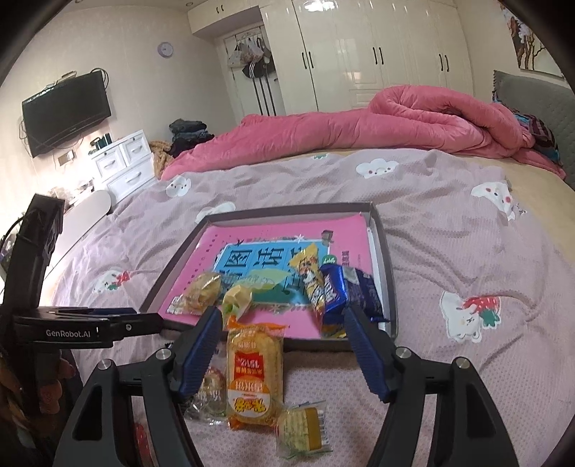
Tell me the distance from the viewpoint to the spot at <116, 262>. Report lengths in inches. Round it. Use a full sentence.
In camera coordinates, the spot at <116, 262> has a depth of 15 in.
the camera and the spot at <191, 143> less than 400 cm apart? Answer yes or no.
Yes
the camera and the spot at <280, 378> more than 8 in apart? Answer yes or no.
No
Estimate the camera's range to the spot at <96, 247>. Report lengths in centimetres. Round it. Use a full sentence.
The spot at <96, 247> lies at roughly 44 cm from the camera.
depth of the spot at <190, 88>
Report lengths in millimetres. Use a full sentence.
The distance between the lens and the spot at <190, 88> is 2009 mm.
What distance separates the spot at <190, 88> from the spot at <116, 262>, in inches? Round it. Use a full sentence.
The spot at <190, 88> and the spot at <116, 262> are 108 in apart.
